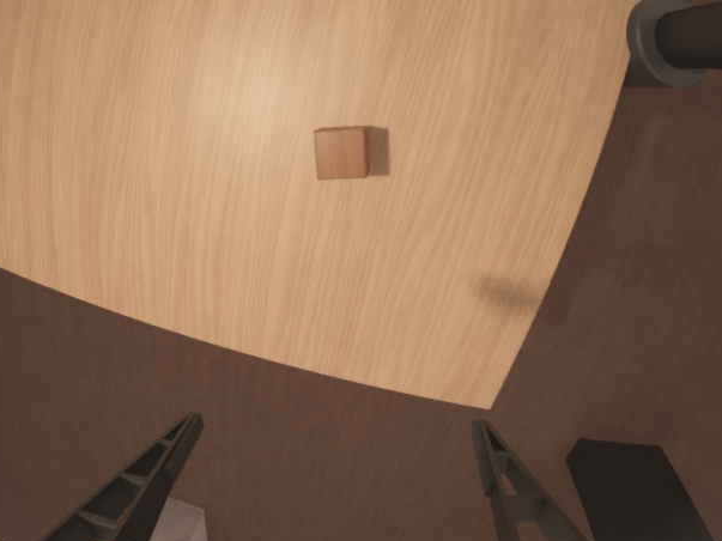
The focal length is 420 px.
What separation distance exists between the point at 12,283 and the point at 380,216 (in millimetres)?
1612

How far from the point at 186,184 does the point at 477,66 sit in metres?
0.28

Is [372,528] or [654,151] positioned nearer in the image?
[654,151]

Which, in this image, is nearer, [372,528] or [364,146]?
[364,146]

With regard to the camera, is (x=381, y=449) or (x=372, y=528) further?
(x=372, y=528)

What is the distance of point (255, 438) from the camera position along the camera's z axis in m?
1.37

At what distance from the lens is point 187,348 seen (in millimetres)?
1240

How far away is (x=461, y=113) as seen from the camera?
0.32 m

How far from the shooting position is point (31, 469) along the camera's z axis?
5.757 ft

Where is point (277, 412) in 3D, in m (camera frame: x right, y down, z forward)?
(-0.278, 0.460, 1.304)

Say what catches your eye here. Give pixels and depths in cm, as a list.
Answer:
- block [343, 152]: 30.8 cm

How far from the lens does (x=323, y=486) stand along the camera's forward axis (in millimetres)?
1439

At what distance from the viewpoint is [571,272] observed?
1.03 meters

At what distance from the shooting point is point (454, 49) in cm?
30.3

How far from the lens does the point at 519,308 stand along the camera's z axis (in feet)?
1.27

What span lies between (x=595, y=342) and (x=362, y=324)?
1.00 m

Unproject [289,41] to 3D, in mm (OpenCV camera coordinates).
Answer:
(-63, -190, 312)

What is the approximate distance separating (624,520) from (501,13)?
1.32m
